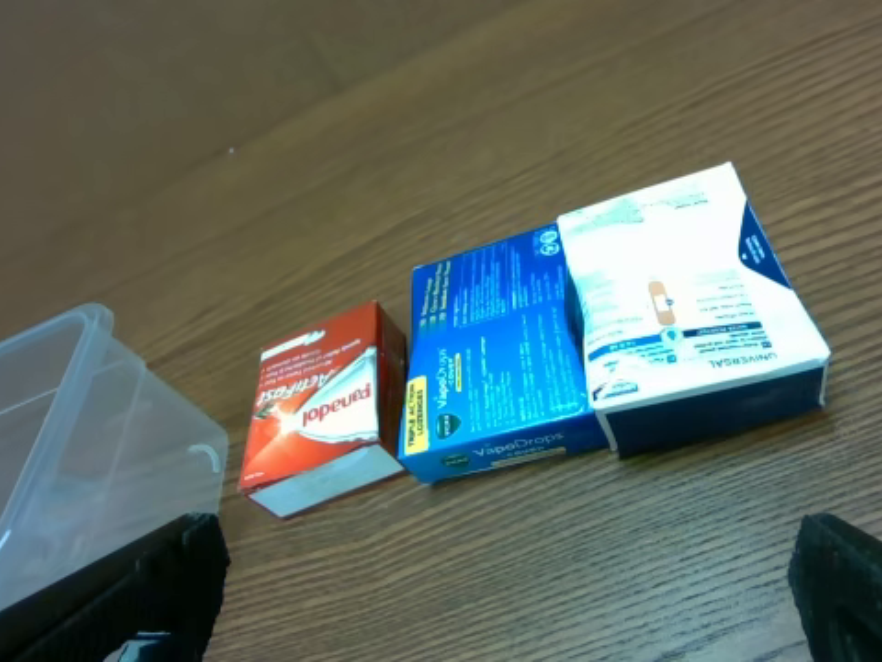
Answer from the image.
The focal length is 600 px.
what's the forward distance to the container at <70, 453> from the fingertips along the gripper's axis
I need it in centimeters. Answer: Around 10.1 centimetres forward.
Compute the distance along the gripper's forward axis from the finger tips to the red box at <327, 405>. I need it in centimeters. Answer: 15.0 centimetres along the approach axis.
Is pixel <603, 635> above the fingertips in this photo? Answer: No.
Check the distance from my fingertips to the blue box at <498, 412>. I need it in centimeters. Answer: That's about 13.1 centimetres.
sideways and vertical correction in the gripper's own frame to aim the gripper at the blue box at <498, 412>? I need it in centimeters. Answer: The alignment correction needed for the blue box at <498, 412> in the gripper's own frame is 0.1 centimetres left and 5.1 centimetres down.
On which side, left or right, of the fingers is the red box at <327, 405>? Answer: The red box at <327, 405>? left.
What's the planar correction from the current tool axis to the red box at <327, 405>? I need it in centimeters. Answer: To line the gripper up with the red box at <327, 405> in its own frame, it should move 7.6 centimetres left and 6.7 centimetres down.
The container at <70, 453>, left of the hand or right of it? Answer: For the container at <70, 453>, it's left.
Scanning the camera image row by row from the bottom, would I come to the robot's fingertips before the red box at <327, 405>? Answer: Yes.
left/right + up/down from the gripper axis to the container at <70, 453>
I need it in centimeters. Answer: It's 15.4 centimetres left and 5.7 centimetres down in the gripper's frame.
